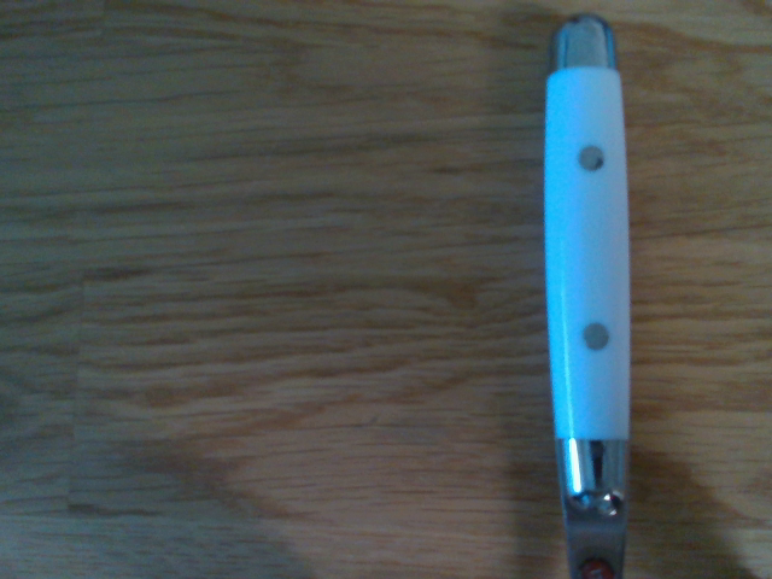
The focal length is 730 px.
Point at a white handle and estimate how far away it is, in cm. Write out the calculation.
Pixel: (585, 163)
Edge pixels: (583, 68), (591, 438)
Size in the image = sqrt((591 - 583)^2 + (438 - 68)^2) = 370 px
Actual size ≈ 7.1 cm
Distance = focal length * actual size / size in the image = 730 * 7.1 / 370 = 14.0 cm
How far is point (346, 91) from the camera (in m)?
0.16
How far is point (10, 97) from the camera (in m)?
0.16
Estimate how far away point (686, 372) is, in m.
0.15
